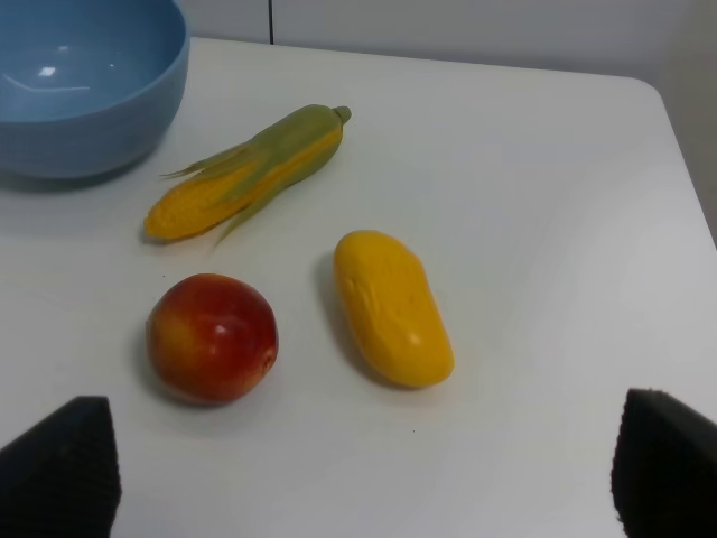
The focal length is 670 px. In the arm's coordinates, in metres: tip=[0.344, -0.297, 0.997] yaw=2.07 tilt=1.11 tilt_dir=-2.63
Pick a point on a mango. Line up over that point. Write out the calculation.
Mango: at (393, 308)
Where the gripper would land: below the image
Error right in the image ≈ 0.015 m
Error up in the image ≈ 0.206 m
Image right, in the arm's axes = (cos(yaw), sin(yaw)) = (cos(2.07), sin(2.07)) = (-0.479, 0.878)
Image up, in the arm's axes = (-sin(yaw), cos(yaw)) = (-0.878, -0.479)
Move = error right × image right + error up × image up = 0.015 × (-0.479, 0.878) + 0.206 × (-0.878, -0.479) = (-0.188, -0.086) m
Target = tip + move = (0.344, -0.297) + (-0.188, -0.086) = (0.156, -0.383) m
Length of the move = √((-0.188)² + (-0.086)²) = 0.207 m
Lined up to begin with (within 0.02 m)? 0.207 ≥ 0.02, so no
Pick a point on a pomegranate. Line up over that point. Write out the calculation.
Pomegranate: at (212, 336)
Where the gripper would land: below the image
Error right in the image ≈ -0.090 m
Error up in the image ≈ 0.170 m
Image right, in the arm's axes = (cos(yaw), sin(yaw)) = (cos(2.07), sin(2.07)) = (-0.479, 0.878)
Image up, in the arm's axes = (-sin(yaw), cos(yaw)) = (-0.878, -0.479)
Move = error right × image right + error up × image up = -0.090 × (-0.479, 0.878) + 0.170 × (-0.878, -0.479) = (-0.106, -0.160) m
Target = tip + move = (0.344, -0.297) + (-0.106, -0.160) = (0.238, -0.457) m
Length of the move = √((-0.106)² + (-0.160)²) = 0.192 m
Lined up to begin with (within 0.02 m)? 0.192 ≥ 0.02, so no
